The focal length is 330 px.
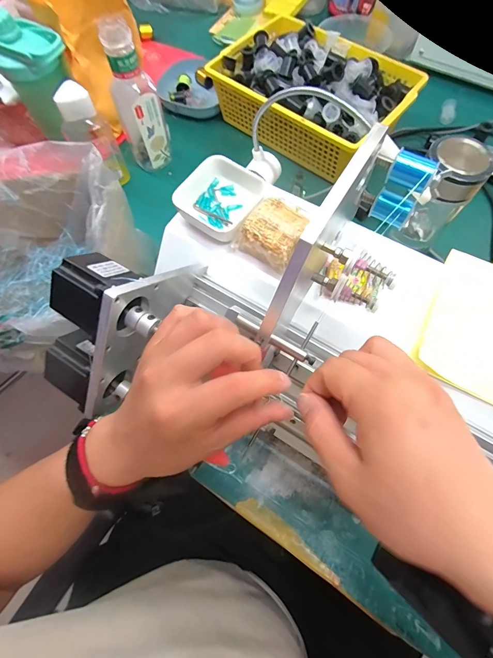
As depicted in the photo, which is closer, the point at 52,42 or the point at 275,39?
the point at 52,42

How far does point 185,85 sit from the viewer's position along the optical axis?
646mm

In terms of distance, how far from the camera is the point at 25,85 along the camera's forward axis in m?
0.496

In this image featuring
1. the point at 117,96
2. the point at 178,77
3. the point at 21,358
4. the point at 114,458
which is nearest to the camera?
the point at 114,458

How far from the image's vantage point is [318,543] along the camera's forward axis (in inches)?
14.43

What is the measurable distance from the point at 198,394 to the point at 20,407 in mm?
1335

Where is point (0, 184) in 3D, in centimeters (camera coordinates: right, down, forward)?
(-27.3, -16.0, 37.0)

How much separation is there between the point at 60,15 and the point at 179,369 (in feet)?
1.919

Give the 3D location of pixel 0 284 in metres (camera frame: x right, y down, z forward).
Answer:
(-0.322, -0.058, 0.436)

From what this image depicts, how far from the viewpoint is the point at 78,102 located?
450mm

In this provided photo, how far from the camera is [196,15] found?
82.3 cm

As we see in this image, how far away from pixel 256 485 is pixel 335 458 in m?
0.236

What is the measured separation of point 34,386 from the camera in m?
1.256

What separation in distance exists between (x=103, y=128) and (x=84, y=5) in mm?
175

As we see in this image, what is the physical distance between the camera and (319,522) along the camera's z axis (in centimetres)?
37.4

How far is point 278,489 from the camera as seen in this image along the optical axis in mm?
391

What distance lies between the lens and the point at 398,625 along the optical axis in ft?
1.120

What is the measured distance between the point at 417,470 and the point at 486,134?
69.3 centimetres

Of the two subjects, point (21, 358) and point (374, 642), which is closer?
point (21, 358)

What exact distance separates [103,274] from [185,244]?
0.390 ft

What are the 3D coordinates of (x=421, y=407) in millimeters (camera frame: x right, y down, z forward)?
(92, 41, 175)

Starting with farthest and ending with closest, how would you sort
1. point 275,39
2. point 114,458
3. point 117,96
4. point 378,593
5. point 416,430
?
point 275,39, point 117,96, point 378,593, point 114,458, point 416,430

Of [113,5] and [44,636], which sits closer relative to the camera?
[44,636]
